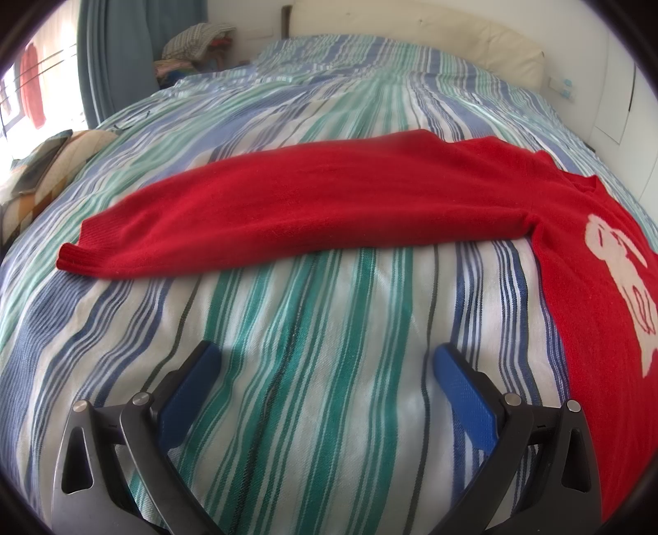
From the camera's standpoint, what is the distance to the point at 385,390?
8.1cm

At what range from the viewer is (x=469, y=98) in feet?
1.849

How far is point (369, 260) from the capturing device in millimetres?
116

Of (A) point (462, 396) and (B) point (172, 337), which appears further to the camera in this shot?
(B) point (172, 337)

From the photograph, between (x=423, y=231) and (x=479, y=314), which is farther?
(x=423, y=231)

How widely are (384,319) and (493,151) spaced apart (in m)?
0.213

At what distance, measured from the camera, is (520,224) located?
12.7cm

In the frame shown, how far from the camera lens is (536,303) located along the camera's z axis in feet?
0.324

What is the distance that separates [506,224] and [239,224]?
0.158 m

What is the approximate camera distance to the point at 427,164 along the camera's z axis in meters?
0.164

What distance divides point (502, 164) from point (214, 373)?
267 millimetres

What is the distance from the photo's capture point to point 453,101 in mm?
414

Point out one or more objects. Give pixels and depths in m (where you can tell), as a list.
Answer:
- red sweater [329,205]: 0.132 m
- red garment [30,86]
- blue curtain [119,54]
- striped bedspread [312,370]: 0.087 m
- ribbed cuff [76,255]
- cream padded headboard [432,41]

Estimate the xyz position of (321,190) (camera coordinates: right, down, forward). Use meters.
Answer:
(-0.002, -0.046, 0.139)

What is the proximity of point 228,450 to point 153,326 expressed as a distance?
6.8cm

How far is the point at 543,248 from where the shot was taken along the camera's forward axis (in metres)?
0.114

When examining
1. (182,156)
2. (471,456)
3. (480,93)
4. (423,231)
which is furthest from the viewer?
(480,93)

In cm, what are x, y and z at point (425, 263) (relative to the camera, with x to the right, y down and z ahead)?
(4.7, -0.4, 11.4)
